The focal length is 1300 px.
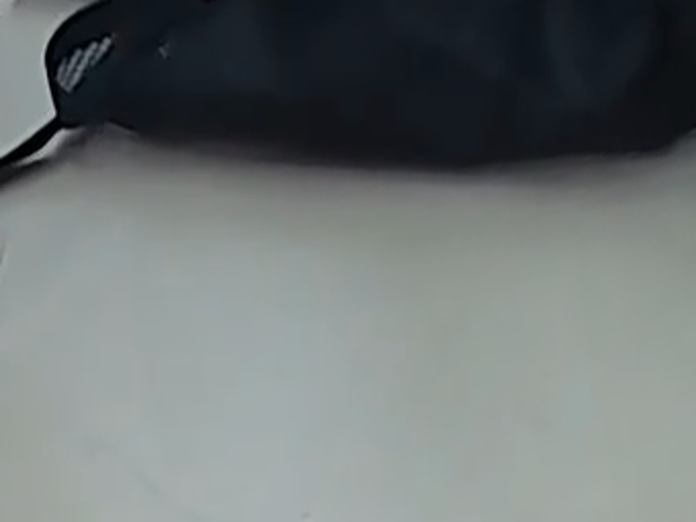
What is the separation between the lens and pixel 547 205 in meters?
0.511

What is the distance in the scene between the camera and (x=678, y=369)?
0.424 m

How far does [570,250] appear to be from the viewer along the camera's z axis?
0.486m

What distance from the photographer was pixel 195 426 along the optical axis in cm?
39.4

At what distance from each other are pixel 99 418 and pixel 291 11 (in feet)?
0.570

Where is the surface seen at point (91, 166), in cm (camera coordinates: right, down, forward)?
(-10.2, -3.7, 51.7)

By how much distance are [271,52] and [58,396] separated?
0.160 metres

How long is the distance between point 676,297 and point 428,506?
0.137 metres

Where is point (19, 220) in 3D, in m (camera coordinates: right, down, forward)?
(-0.123, -0.015, 0.491)

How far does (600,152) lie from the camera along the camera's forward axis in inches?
20.53

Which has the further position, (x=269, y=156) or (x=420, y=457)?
(x=269, y=156)

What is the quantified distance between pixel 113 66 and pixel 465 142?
14.5cm

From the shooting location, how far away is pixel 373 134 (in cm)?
50.7

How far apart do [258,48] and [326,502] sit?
7.93 inches

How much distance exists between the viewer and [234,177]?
0.514m

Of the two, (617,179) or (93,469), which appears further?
(617,179)

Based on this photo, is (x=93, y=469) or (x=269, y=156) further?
(x=269, y=156)

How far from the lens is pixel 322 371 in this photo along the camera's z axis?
41.0 cm

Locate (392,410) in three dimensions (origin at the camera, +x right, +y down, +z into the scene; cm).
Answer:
(1.4, 4.6, 39.9)

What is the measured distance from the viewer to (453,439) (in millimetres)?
390

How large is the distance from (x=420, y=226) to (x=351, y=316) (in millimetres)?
72
